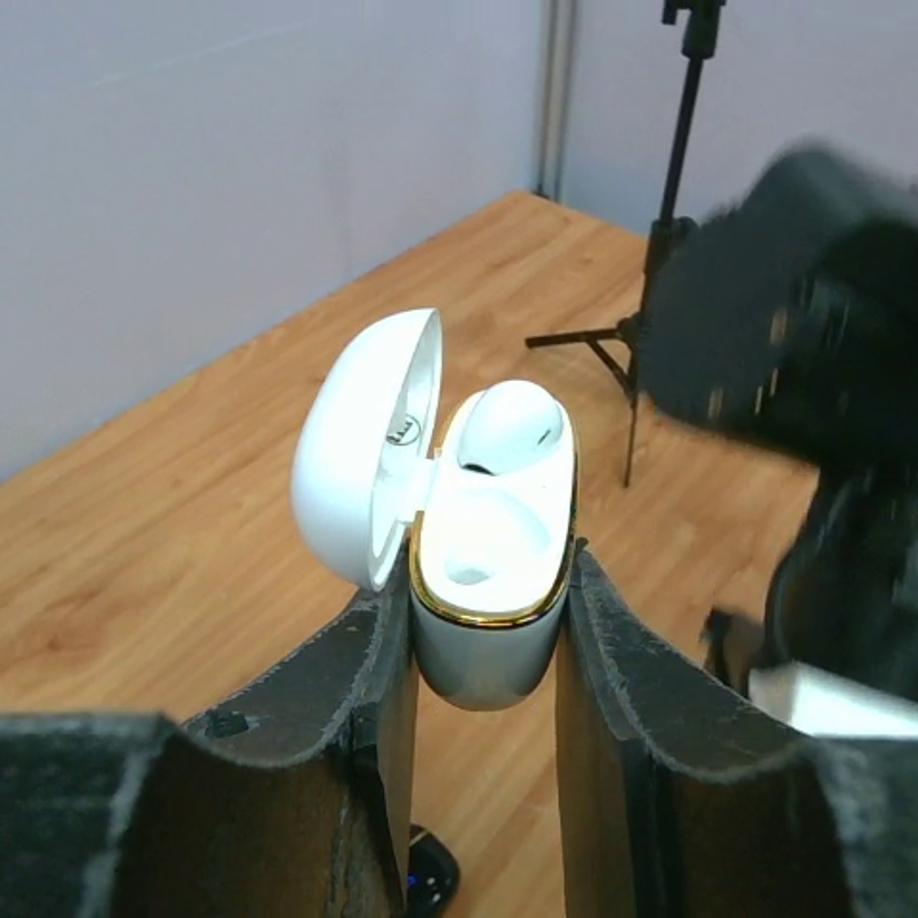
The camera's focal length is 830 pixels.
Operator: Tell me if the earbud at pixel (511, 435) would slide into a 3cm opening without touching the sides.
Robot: yes
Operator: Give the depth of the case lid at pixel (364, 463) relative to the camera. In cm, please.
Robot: approximately 10.3cm
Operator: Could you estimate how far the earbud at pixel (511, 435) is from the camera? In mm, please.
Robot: approximately 130mm
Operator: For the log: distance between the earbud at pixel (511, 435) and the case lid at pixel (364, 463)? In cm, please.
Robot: approximately 3.3cm
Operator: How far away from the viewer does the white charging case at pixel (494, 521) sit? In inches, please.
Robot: approximately 4.7in
